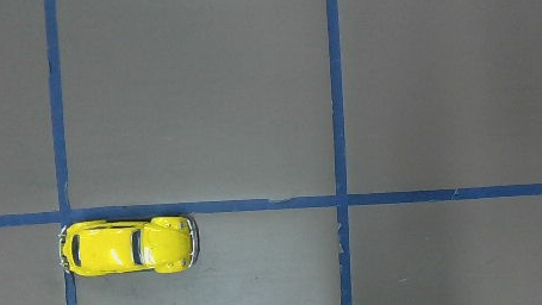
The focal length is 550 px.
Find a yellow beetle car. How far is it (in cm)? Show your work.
Pixel: (161, 244)
Edge pixels: (59, 249), (197, 243)
Apparent size = sqrt((197 - 59)^2 + (249 - 243)^2) = 138 px
Physical size: about 11.4 cm
Depth = focal length * physical size / apparent size = 550 * 11.4 / 138 = 45.4 cm
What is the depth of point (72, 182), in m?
0.48
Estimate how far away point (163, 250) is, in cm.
45.8
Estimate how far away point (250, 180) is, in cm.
48.8
